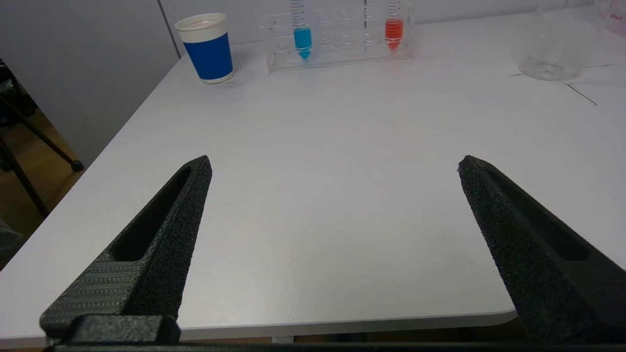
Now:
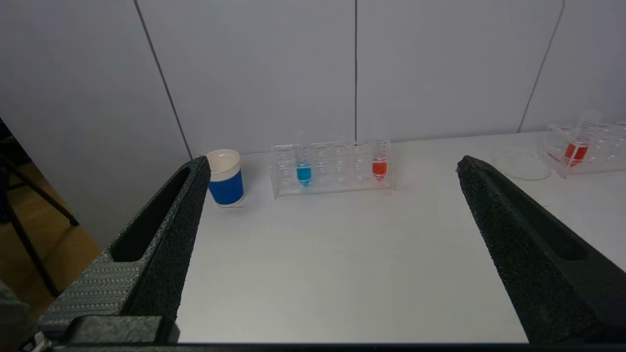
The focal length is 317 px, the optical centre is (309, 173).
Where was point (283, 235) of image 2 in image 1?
[276, 99]
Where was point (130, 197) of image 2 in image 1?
[116, 108]
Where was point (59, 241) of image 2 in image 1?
[61, 186]
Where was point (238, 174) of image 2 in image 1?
[225, 38]
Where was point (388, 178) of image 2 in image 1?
[404, 42]
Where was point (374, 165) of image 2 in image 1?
[388, 25]
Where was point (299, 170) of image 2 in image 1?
[297, 33]
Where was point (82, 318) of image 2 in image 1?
on the gripper
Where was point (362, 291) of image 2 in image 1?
[372, 139]
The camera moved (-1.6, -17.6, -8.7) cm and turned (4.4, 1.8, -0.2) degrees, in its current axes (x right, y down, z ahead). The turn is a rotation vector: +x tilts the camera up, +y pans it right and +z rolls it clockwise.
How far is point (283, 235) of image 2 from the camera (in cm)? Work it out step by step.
Same point in image 1: (276, 99)
Lens distortion: small
Corrected for the turn = (276, 99) rotated by (-4.4, -1.8, 0.2) degrees = (267, 124)
Disparity in y = 124 - 235 = -111 px
Pixels from centre = 124 - 173 = -49 px
Depth = (focal length · move down - pixels from centre · move ahead) / disparity = (317 · (-17.6) - (-49) · (-8.7)) / (-111) = (-5579.2 - 426.3) / (-111) = -6005.5 / (-111) = 54.1 cm
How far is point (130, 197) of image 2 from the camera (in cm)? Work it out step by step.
Same point in image 1: (116, 108)
Lens distortion: small
Corrected for the turn = (116, 108) rotated by (-4.4, -1.8, 0.2) degrees = (105, 131)
Disparity in y = 131 - 197 = -66 px
Pixels from centre = 131 - 173 = -42 px
Depth = (focal length · move down - pixels from centre · move ahead) / disparity = (317 · (-17.6) - (-42) · (-8.7)) / (-66) = (-5579.2 - 365.4) / (-66) = -5944.6 / (-66) = 90.1 cm
